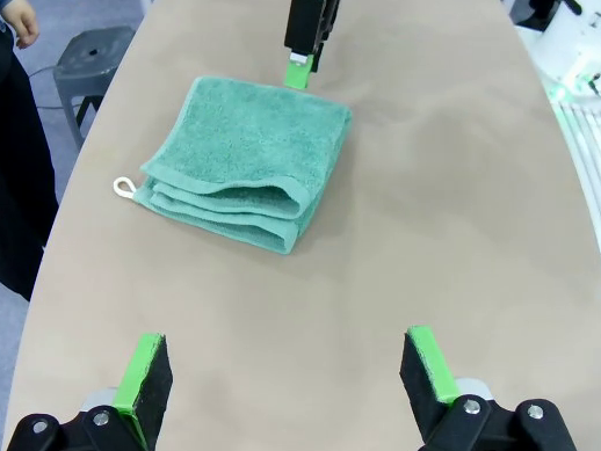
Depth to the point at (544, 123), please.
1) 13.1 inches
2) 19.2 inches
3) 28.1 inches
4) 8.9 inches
2) 19.2 inches
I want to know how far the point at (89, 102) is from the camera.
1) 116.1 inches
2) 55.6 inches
2) 55.6 inches
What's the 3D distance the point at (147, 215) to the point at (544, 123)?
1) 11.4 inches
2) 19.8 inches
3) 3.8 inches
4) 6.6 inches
2) 19.8 inches
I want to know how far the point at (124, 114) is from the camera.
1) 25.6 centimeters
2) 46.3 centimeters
2) 46.3 centimeters
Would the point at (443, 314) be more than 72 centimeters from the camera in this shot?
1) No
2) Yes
1) No
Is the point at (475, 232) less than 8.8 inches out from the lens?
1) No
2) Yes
1) No
